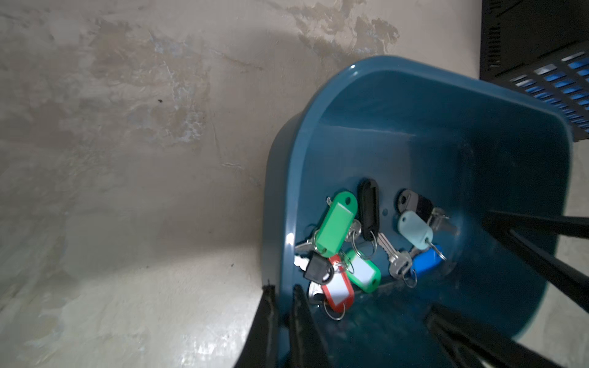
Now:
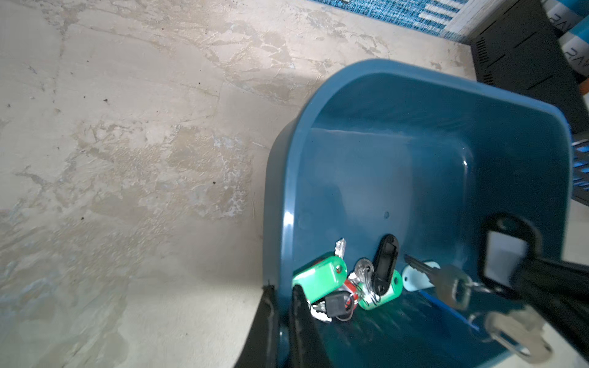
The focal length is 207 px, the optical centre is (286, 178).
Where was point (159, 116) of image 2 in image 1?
[67, 3]
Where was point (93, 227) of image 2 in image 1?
out of view
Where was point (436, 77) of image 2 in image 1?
moved
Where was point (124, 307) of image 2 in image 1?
[65, 246]
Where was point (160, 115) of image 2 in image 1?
[68, 2]
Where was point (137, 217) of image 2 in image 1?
[60, 144]
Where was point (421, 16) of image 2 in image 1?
out of view
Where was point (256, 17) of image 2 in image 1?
out of view
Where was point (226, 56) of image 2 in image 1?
out of view
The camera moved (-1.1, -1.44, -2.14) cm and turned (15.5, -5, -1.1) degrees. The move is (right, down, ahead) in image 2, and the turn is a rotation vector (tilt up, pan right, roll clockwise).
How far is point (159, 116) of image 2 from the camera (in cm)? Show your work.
Same point in image 1: (67, 3)
Lens distortion: small, but non-square pixels can throw off triangulation
Estimated depth ≈ 18.7 cm
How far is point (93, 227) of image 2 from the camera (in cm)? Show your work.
Same point in image 1: out of view, so can't triangulate
Estimated depth ≈ 14.8 cm
